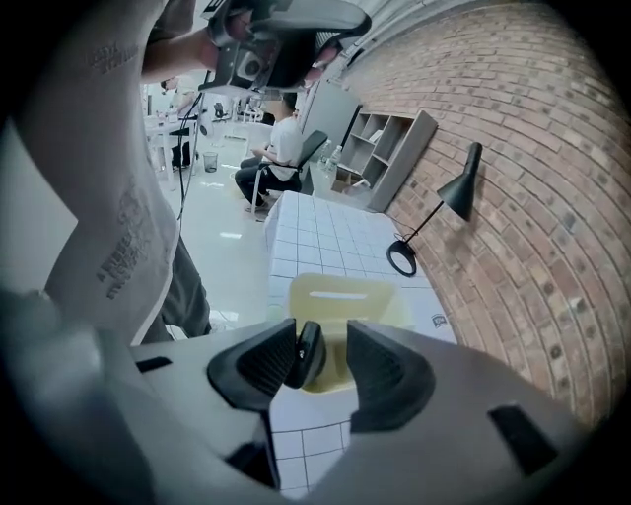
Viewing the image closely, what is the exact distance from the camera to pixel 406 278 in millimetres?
499

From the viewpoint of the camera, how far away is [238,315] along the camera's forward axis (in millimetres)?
823

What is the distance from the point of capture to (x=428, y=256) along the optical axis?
57.5 centimetres

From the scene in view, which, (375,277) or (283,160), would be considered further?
(283,160)

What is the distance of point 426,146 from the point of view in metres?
0.593

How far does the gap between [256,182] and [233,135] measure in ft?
12.498

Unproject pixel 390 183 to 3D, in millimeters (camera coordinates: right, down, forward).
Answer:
(412, -367, 762)

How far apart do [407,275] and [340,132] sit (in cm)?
184.2

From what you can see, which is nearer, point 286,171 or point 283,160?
point 283,160

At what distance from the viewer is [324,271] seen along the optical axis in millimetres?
397

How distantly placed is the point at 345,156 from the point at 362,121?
38.6 cm

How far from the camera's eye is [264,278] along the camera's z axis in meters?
1.054

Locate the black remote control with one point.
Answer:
(309, 355)

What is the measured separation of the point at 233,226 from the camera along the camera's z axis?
1.281 metres

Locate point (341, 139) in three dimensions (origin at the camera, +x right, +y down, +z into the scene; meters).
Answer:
(0.288, -1.359, 1.610)

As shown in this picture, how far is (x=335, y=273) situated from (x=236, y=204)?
5.127 ft

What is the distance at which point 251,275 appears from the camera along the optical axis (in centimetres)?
103.3

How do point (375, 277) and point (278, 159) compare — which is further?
point (278, 159)
